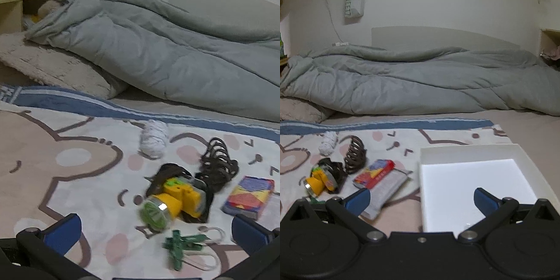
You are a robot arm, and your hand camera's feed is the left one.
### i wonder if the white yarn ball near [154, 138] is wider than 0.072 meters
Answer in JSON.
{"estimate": false}

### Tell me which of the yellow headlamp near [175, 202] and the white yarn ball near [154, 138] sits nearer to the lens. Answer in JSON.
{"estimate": "yellow headlamp"}

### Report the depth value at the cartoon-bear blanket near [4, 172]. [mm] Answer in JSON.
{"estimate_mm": 331}

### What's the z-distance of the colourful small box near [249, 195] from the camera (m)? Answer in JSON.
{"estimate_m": 0.348}

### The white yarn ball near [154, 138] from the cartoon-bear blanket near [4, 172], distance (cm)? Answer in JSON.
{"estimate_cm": 28.1}

